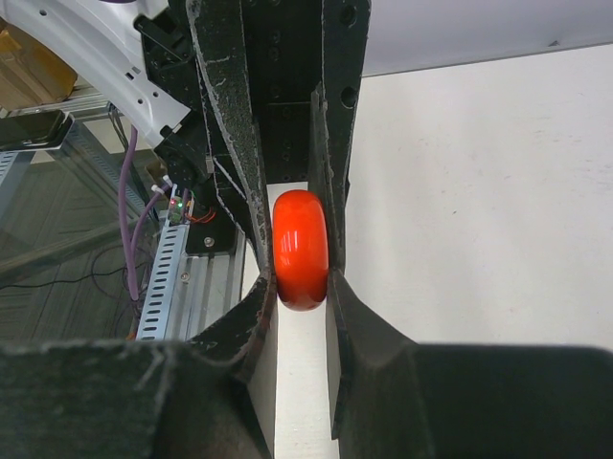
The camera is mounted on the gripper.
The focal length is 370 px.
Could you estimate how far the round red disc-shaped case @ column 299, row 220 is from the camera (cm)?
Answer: 13.3 centimeters.
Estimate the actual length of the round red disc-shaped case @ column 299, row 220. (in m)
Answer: 0.045 meters.
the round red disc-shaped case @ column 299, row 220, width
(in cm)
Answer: 1.9 centimeters.
